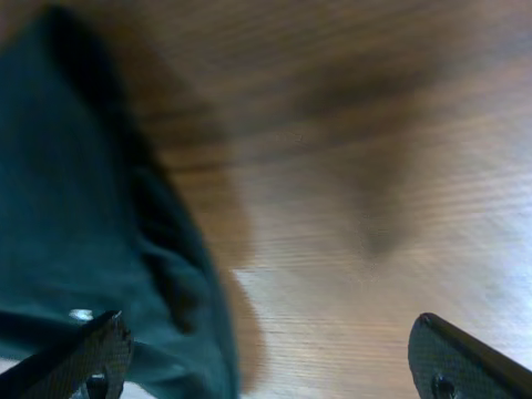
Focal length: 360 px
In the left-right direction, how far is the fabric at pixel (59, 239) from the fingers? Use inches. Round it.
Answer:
left by 4 inches
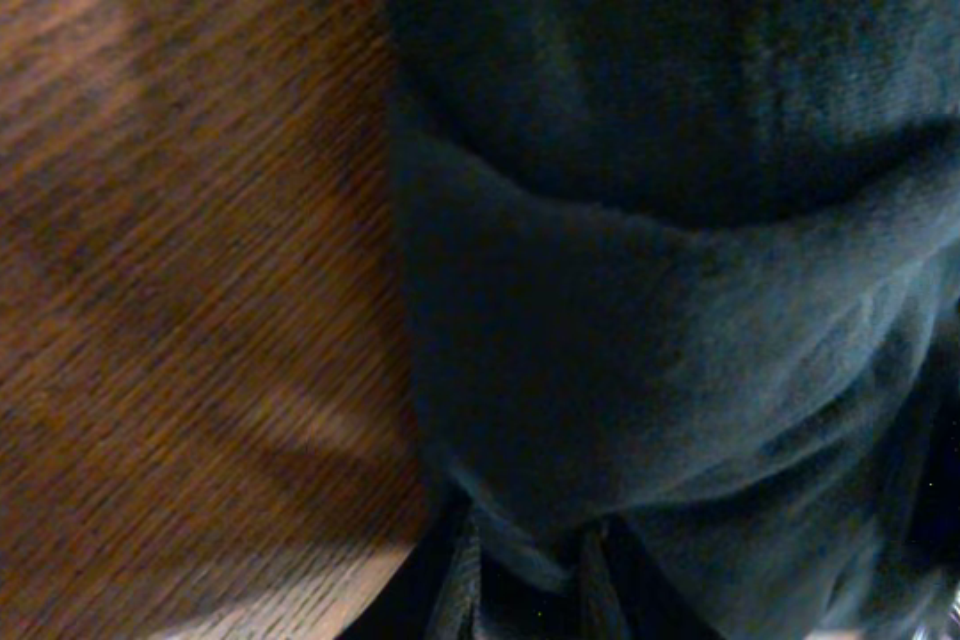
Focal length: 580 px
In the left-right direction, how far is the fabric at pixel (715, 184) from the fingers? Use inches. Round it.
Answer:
right by 1 inch
